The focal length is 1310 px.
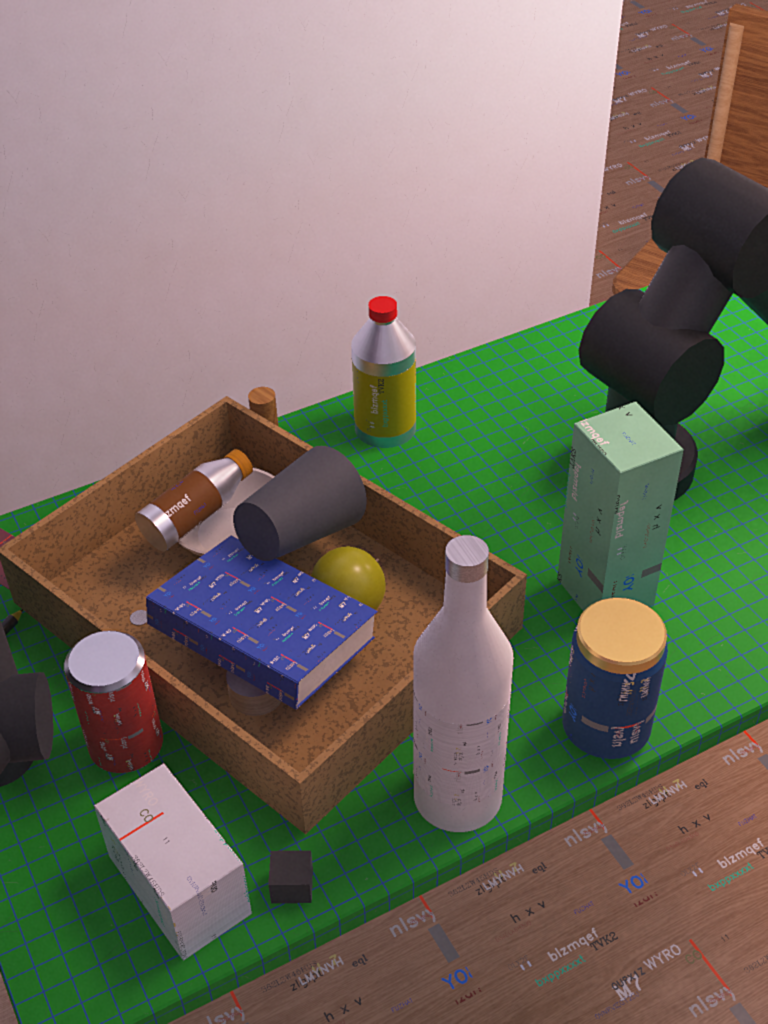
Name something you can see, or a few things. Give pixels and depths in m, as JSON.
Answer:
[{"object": "can", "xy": [114, 701], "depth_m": 1.076}, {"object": "block", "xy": [290, 876], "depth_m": 1.043}]

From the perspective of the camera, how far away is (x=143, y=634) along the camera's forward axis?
1.26 meters

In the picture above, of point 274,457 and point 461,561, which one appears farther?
point 274,457

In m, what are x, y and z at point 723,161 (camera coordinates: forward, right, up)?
(2.642, 0.683, 0.705)

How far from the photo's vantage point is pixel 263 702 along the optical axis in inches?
46.35

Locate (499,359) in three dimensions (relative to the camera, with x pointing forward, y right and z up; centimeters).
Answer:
(155.9, 13.7, 18.1)

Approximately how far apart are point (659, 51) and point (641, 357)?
3.28m

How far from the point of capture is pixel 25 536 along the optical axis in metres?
1.26

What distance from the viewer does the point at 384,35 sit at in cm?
158.1

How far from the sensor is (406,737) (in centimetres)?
117.1

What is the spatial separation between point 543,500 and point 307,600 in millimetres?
316

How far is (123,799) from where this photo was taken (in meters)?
1.04

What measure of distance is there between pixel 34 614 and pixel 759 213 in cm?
78.0

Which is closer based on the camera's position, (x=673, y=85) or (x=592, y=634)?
(x=592, y=634)

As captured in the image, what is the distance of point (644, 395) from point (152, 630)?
0.53 meters

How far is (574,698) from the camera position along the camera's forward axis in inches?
44.11

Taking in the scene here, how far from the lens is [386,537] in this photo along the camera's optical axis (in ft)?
4.35

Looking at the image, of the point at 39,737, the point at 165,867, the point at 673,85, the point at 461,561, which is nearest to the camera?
the point at 39,737
